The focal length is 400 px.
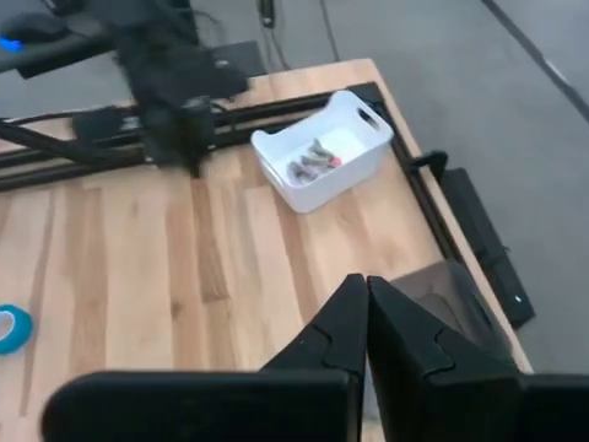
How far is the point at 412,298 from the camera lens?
550mm

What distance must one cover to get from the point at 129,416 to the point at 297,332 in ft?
1.71

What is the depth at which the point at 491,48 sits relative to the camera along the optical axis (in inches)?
87.28

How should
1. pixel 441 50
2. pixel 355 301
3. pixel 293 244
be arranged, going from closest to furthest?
pixel 355 301 < pixel 293 244 < pixel 441 50

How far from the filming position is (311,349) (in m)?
0.07

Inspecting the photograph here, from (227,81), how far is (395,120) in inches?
14.71

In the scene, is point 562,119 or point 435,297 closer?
point 435,297

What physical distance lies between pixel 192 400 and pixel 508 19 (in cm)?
297.2

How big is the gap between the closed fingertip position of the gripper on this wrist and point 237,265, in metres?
0.51

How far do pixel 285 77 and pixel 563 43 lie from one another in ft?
7.34

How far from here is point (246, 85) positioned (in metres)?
0.47

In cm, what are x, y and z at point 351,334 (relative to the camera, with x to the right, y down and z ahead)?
(1.0, 2.0, 7.0)

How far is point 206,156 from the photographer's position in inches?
28.63

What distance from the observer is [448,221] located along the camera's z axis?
0.60 m

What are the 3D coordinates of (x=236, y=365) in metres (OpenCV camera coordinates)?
(-0.075, 0.188, 0.525)

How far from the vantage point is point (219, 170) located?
0.71m

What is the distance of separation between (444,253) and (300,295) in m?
0.22

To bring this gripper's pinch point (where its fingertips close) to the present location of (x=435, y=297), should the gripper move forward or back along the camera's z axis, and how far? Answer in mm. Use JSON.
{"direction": "forward", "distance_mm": 443}

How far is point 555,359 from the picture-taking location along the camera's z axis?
1277 millimetres

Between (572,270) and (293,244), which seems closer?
(293,244)

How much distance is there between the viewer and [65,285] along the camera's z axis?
60.7 cm

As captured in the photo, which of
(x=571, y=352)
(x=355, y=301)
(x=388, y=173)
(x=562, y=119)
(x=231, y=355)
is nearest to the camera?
(x=355, y=301)

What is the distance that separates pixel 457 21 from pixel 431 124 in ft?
3.11

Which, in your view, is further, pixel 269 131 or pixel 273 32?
pixel 273 32

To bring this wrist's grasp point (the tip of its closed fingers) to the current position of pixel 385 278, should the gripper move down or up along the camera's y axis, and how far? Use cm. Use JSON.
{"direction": "down", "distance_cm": 6.5}

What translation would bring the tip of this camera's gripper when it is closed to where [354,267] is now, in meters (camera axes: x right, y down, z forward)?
(0.069, 0.049, 0.480)

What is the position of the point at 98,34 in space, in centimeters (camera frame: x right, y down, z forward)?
(-39.7, -37.9, 84.4)
